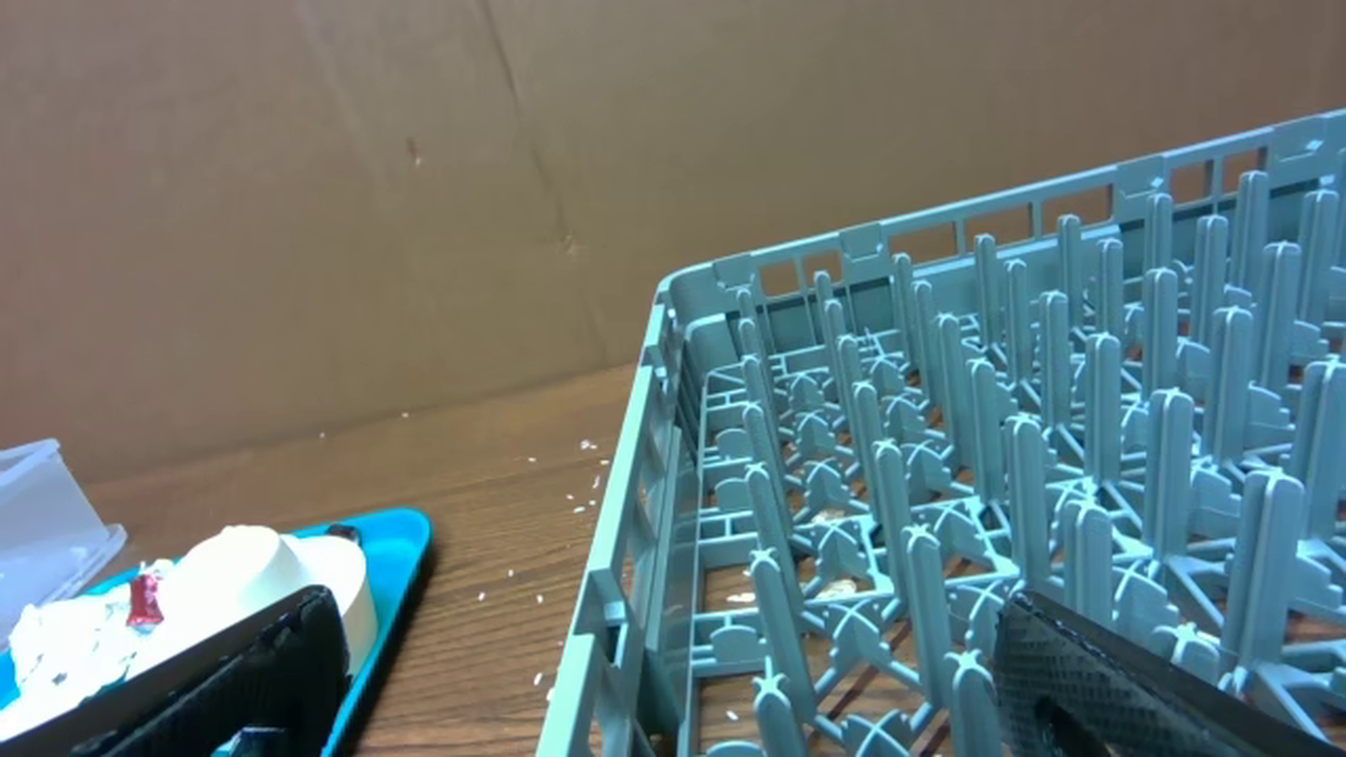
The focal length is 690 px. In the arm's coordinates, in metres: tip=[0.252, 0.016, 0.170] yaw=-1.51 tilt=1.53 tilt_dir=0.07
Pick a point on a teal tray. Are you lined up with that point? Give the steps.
Teal tray: at (394, 528)
Spot straight below the gripper: below the picture
Gap right in the picture: about -0.245 m
Gap up in the picture: about 0.304 m
Picture right, in the arm's axes = (cos(yaw), sin(yaw)) = (cos(-1.51), sin(-1.51)) = (0.061, -0.998)
Picture up, in the arm's axes = (-sin(yaw), cos(yaw)) = (0.998, 0.061)
Move = gap right * picture right + gap up * picture up = -0.245 * (0.061, -0.998) + 0.304 * (0.998, 0.061) = (0.288, 0.263) m
New position = tip + move = (0.252, 0.016) + (0.288, 0.263) = (0.540, 0.279) m
Length of the move = sqrt(0.288^2 + 0.263^2) = 0.390 m
Lined up (within 0.02 m)? 0.390 >= 0.02, so no
